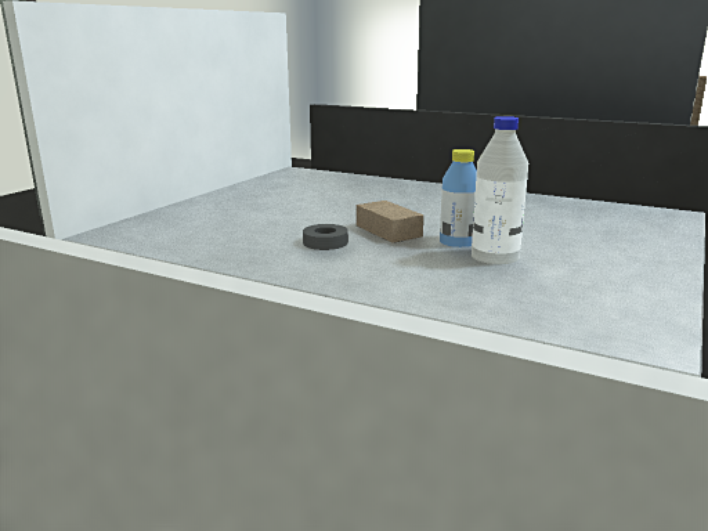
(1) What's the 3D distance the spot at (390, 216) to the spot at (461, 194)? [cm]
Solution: 11 cm
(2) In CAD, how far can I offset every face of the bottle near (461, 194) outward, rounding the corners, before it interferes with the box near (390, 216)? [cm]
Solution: 3 cm
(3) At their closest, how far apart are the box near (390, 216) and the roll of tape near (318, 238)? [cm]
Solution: 5 cm
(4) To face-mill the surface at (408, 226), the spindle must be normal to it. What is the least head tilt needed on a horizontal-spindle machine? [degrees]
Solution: 1 degree
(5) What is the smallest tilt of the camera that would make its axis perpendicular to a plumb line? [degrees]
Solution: 20 degrees
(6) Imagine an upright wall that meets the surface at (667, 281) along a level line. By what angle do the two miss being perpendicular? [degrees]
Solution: 0 degrees
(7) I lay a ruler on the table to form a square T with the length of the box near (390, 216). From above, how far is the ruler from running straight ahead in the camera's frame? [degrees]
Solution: 59 degrees
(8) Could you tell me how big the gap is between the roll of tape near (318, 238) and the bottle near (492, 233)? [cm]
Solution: 18 cm
